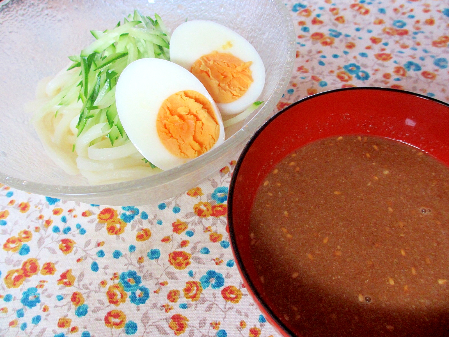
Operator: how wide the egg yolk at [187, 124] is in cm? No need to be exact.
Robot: 3
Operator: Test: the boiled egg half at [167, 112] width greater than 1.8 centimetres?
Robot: yes
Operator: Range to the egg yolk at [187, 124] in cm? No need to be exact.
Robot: 16
